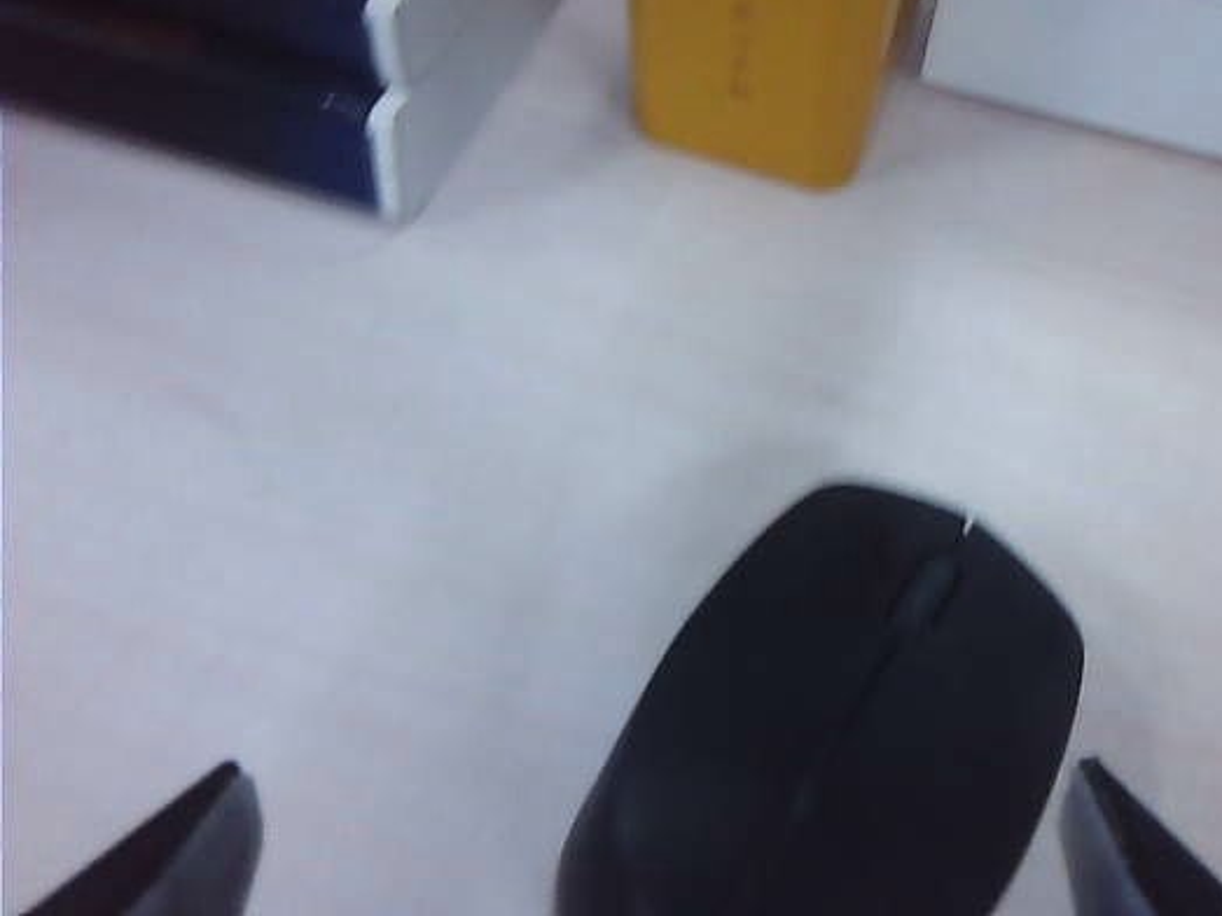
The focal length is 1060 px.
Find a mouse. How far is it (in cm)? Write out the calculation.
Location: (842, 732)
Edges: (659, 661), (1023, 857)
Span in pixels = √((1023 - 659)² + (857 - 661)²) = 413 px
True span ≈ 6.1 cm
Depth = focal length × true span / span in pixels = 1060 × 6.1 / 413 = 15.7 cm
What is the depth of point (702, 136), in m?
0.255
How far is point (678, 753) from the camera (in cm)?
15.5
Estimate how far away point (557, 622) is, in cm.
19.4
